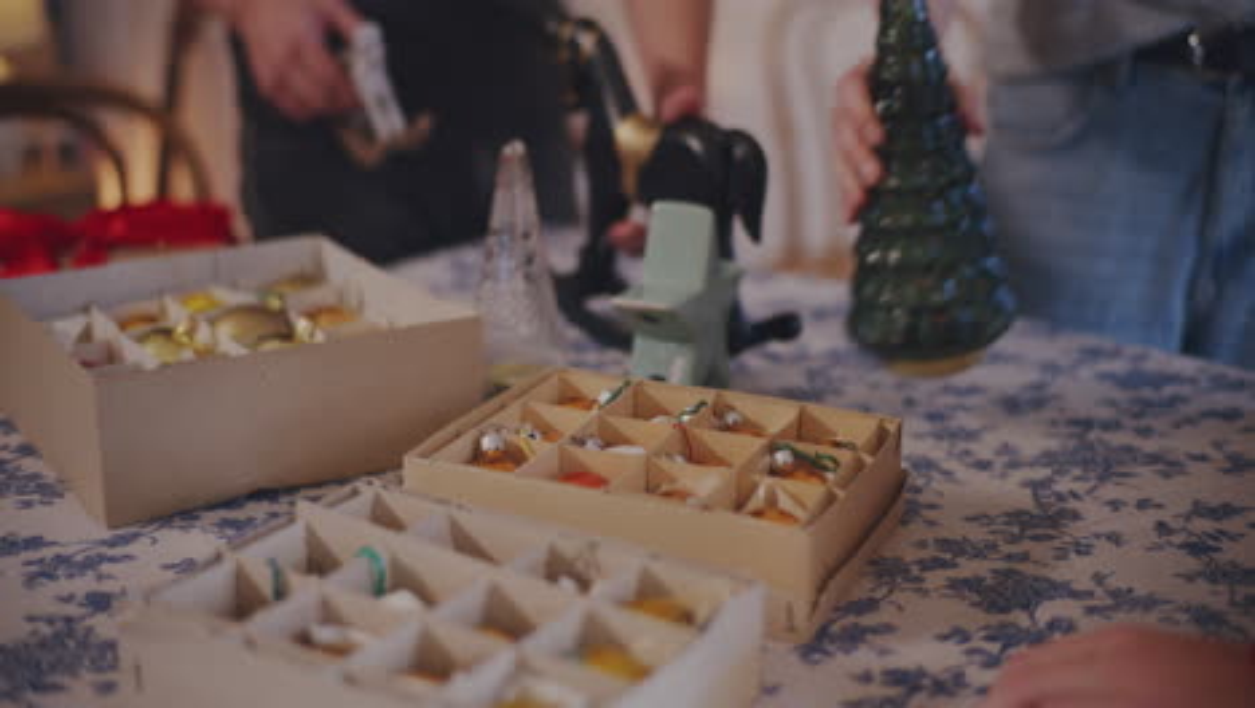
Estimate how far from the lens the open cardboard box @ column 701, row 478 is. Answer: ~108.4 centimetres
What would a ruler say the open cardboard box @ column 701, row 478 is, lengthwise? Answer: ~29.0 centimetres
